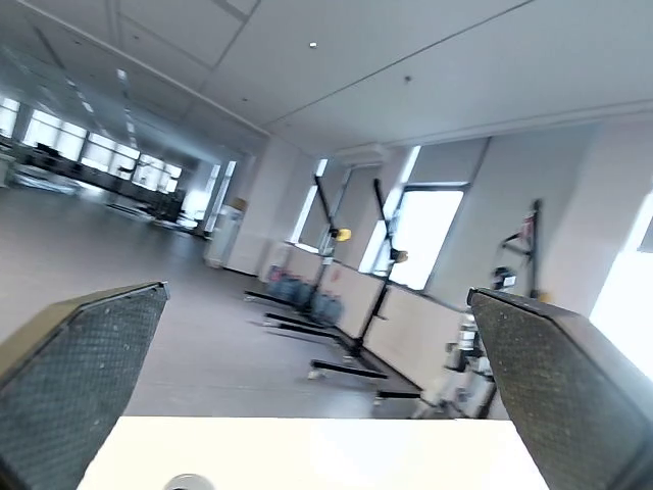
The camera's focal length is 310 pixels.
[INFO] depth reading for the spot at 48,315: 6.2 cm
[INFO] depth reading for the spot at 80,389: 6.4 cm
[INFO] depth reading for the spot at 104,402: 7.1 cm
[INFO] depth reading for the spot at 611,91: 196.1 cm
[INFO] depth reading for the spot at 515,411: 7.7 cm
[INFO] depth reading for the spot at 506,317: 8.1 cm
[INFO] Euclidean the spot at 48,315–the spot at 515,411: 10.7 cm
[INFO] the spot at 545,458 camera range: 6.7 cm
